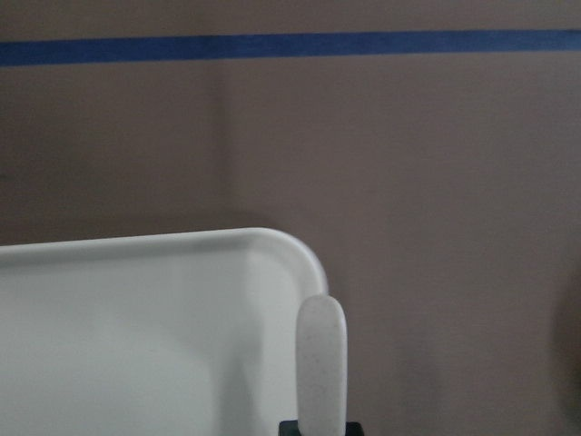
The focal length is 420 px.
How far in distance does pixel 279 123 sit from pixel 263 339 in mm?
111

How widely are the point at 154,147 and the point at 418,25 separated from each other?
0.500 feet

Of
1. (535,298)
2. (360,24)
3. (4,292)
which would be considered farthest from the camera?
(535,298)

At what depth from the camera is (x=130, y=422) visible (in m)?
0.206

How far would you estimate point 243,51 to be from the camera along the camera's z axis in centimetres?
21.0

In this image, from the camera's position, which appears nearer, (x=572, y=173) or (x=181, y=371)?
(x=181, y=371)

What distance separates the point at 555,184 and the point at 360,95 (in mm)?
131

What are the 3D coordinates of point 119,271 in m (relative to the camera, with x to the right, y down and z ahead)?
(-0.083, 0.025, 0.203)

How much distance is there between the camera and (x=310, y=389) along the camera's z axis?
0.138 meters

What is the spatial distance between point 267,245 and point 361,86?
3.83 inches

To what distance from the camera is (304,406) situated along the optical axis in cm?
14.0

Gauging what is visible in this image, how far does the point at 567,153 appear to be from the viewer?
0.249 m

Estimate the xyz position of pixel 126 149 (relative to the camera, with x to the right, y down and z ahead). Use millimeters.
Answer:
(-79, -34, 204)

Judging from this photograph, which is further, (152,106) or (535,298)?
(535,298)

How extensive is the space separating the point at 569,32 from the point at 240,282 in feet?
0.777

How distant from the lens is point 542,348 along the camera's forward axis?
9.82 inches

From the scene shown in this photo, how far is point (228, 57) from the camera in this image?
0.209 metres

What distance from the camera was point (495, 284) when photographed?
0.242 meters

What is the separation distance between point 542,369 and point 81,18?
0.312 meters

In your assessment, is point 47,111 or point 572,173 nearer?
point 47,111

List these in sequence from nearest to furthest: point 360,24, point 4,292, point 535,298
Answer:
point 4,292 < point 360,24 < point 535,298

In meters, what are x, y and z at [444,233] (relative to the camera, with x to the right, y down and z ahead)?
(0.086, 0.008, 0.236)

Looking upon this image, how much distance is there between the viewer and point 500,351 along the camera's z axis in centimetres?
24.4
